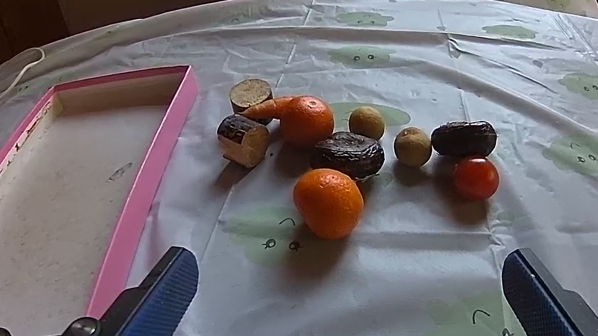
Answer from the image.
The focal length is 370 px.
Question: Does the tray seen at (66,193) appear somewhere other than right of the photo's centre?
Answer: yes

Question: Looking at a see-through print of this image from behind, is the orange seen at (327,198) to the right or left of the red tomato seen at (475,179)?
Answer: right

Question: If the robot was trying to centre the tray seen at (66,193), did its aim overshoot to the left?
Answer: no

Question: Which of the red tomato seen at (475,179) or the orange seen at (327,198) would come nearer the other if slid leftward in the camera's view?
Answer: the red tomato

